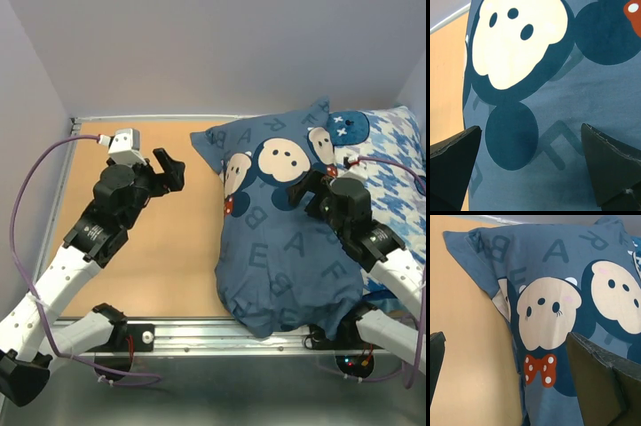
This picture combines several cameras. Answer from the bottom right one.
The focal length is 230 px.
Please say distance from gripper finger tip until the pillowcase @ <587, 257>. 32.9 centimetres in a straight line.
